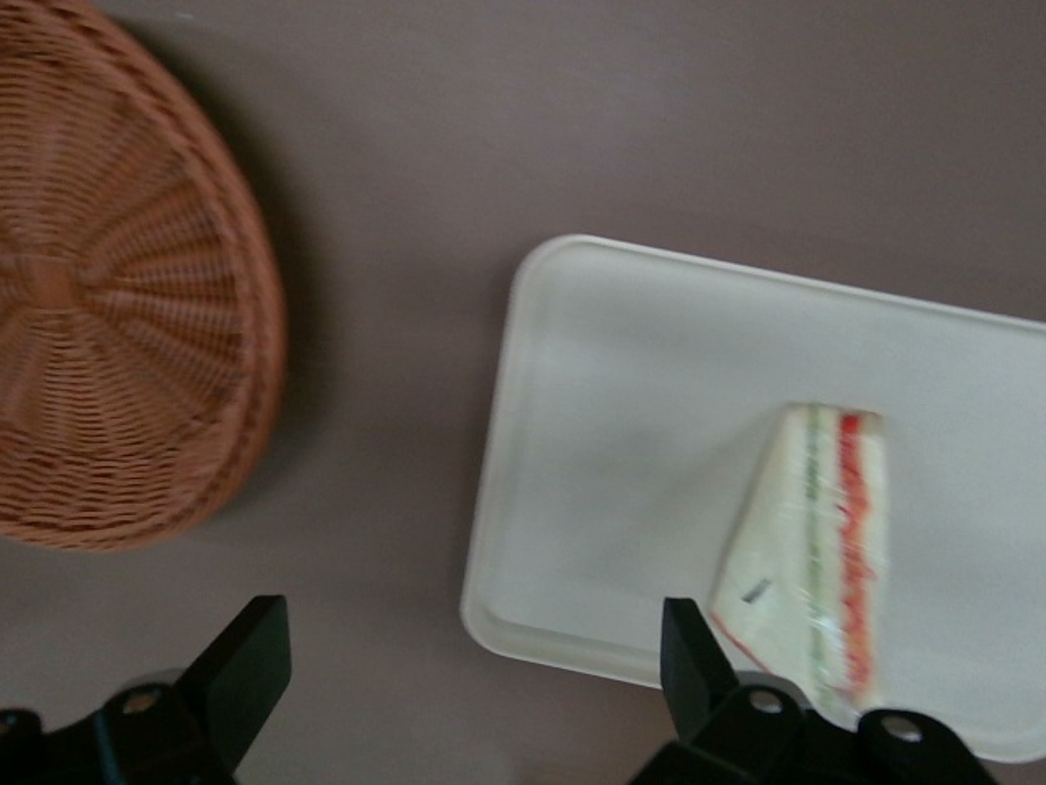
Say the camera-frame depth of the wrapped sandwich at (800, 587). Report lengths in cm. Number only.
35.9
